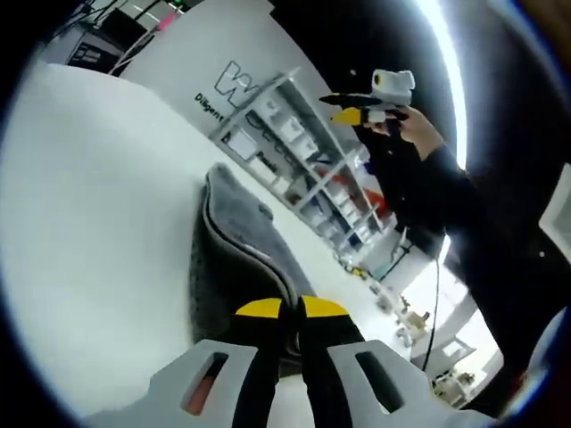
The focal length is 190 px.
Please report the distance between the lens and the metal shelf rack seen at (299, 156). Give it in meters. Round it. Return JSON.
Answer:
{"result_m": 2.37}
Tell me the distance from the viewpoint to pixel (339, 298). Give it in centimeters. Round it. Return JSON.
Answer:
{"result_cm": 44}
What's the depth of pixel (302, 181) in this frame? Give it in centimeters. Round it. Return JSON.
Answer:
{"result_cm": 337}
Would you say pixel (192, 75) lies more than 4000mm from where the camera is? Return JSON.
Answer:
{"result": false}
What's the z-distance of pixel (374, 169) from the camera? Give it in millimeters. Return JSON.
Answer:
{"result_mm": 4092}
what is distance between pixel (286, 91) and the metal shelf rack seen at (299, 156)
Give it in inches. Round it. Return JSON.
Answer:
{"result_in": 37}
